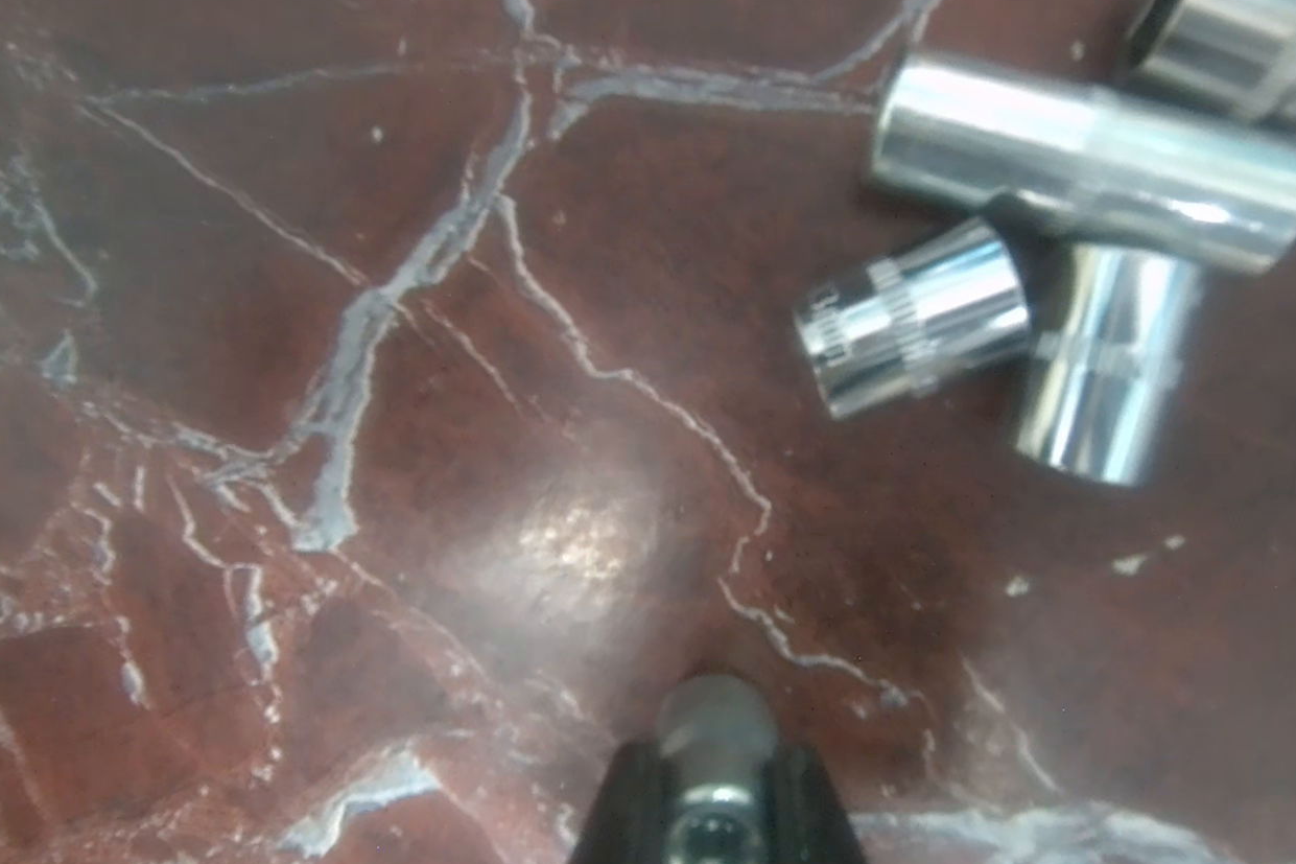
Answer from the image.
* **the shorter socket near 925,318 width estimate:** 1.5 centimeters
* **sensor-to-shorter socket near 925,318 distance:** 8.3 centimeters
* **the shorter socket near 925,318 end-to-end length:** 2.6 centimeters
